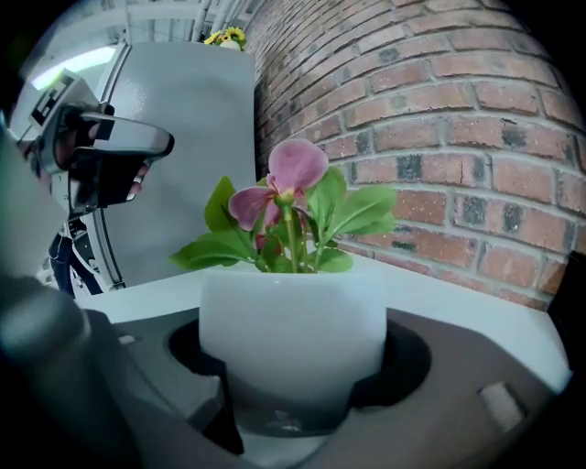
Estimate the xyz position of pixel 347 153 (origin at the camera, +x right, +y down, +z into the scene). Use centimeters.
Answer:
(11.4, -16.4, 25.0)

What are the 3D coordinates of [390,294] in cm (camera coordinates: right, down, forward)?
(13.6, 8.4, 15.8)

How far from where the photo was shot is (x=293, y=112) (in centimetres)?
33.8

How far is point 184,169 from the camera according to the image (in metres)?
0.32

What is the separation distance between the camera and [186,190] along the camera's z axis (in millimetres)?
332

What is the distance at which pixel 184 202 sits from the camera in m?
0.33

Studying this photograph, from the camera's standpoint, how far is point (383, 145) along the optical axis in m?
0.19

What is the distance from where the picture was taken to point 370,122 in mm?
194

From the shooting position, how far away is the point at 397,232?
0.676ft

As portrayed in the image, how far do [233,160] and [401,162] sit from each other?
1.459 feet

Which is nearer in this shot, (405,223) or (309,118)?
(405,223)

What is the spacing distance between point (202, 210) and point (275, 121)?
0.40 m

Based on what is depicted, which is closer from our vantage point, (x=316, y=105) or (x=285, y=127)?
(x=316, y=105)

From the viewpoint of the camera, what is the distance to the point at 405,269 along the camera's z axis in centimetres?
20.1

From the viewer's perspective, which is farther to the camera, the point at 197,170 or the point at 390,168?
the point at 197,170

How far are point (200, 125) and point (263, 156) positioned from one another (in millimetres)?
270

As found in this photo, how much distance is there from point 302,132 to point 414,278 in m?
0.42
